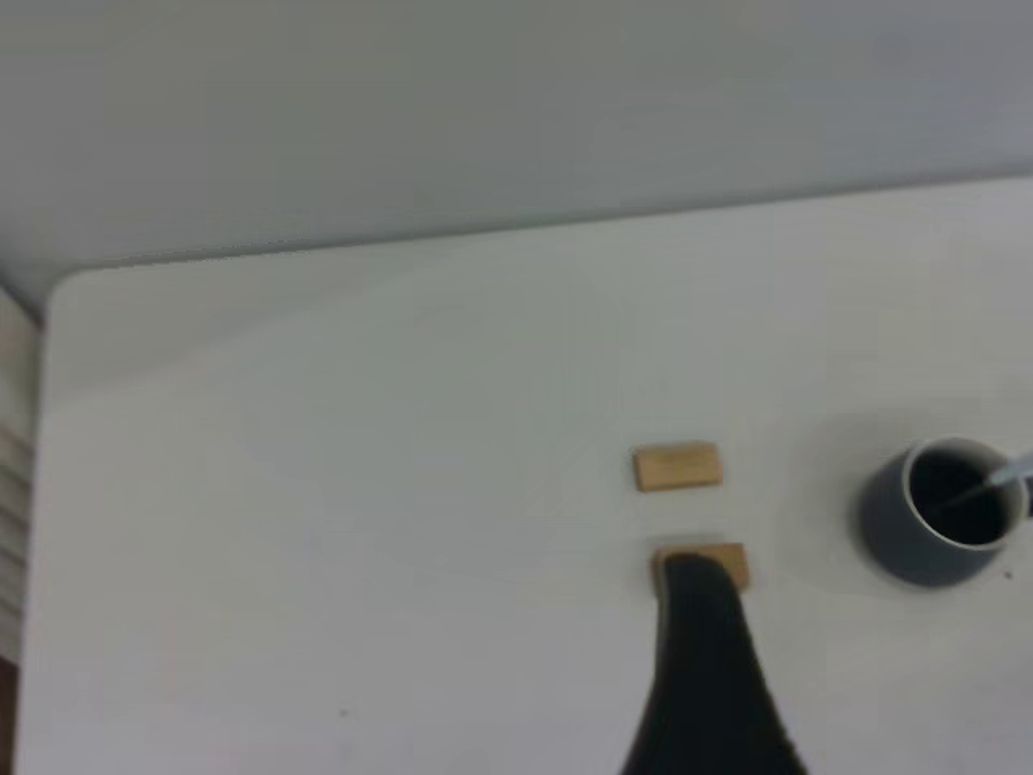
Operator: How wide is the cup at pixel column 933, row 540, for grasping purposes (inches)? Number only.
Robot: 4.4
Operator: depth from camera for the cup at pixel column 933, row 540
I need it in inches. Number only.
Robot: 25.2
